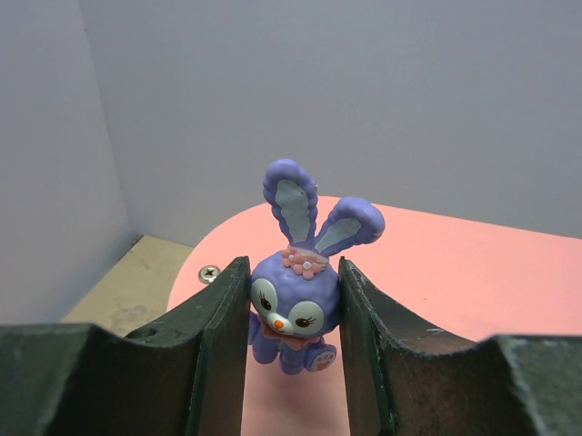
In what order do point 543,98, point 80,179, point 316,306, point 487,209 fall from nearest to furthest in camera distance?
point 316,306 < point 543,98 < point 487,209 < point 80,179

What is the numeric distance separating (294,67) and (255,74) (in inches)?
2.24

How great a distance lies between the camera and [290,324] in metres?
0.124

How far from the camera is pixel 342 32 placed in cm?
44.2

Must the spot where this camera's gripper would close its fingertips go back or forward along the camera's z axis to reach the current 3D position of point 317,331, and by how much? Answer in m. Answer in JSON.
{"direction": "back", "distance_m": 0.023}

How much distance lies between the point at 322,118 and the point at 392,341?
48.2 cm

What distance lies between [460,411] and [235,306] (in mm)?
70

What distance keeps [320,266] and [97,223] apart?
648 millimetres

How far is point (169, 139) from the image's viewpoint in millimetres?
600

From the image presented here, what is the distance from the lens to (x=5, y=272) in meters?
0.495

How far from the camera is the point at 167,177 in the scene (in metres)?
0.650

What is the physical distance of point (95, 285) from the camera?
2.094 ft

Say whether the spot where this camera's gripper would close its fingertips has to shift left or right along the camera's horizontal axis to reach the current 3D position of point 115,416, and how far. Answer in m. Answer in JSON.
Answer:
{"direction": "left", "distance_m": 0.021}

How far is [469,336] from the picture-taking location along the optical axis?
18.7cm

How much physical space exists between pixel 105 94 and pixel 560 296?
2.133 feet

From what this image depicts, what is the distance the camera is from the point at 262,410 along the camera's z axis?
0.153m

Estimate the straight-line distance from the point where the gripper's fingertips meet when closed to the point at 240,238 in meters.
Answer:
0.086

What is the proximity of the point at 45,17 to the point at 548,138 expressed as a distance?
2.207 ft

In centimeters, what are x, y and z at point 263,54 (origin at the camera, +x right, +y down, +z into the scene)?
(-4.8, -22.9, 48.3)

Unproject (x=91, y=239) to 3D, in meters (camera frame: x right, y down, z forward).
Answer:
(-0.377, 0.029, 0.646)

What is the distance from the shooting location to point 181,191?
0.660 meters

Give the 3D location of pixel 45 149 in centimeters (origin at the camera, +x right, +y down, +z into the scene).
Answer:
(-36.6, -10.7, 51.1)

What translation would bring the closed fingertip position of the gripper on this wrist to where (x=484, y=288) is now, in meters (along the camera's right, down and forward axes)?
(0.112, 0.021, 0.062)

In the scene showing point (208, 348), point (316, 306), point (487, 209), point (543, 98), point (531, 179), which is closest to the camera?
point (208, 348)

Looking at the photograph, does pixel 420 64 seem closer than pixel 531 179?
Yes

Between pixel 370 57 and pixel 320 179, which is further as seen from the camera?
pixel 320 179

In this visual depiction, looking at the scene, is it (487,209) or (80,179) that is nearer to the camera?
(487,209)
